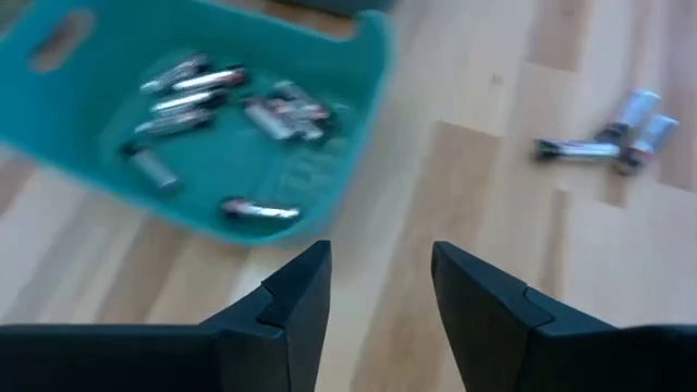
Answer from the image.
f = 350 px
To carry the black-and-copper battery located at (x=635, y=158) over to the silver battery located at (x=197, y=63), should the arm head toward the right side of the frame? no
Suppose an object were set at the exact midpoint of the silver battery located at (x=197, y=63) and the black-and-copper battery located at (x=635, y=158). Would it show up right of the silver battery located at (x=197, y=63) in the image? yes
